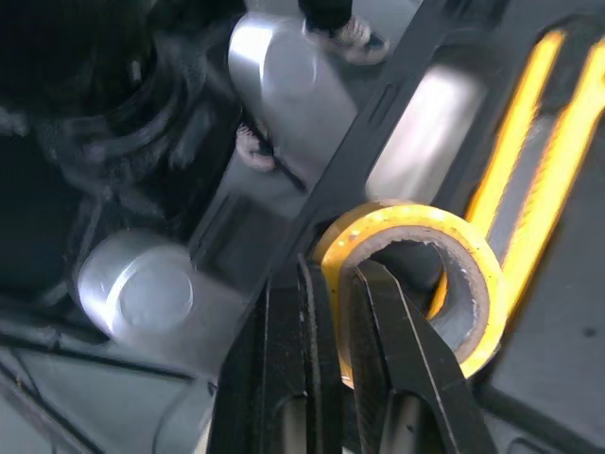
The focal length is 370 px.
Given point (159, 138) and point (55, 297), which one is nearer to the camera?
point (159, 138)

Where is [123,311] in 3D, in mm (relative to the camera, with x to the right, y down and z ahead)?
(-130, 61, 268)

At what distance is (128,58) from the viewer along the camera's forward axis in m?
0.20

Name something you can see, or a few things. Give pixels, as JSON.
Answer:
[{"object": "ring", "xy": [416, 283]}]

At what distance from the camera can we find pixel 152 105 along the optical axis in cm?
22.6

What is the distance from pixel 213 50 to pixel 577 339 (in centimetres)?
30.2

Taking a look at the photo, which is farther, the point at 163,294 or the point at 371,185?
the point at 163,294

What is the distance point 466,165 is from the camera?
13.7cm

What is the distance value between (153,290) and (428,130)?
22.4 cm

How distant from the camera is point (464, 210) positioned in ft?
0.44

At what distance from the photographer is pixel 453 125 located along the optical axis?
0.514 feet

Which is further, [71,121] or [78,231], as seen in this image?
[78,231]

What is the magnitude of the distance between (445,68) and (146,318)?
0.837 feet

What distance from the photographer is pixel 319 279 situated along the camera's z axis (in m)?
0.08

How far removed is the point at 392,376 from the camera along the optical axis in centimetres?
5.9

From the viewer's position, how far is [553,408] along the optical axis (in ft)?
0.38

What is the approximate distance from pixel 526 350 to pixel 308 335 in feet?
0.30

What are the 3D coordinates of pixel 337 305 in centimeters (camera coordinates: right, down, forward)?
(0.9, 1.9, 9.3)
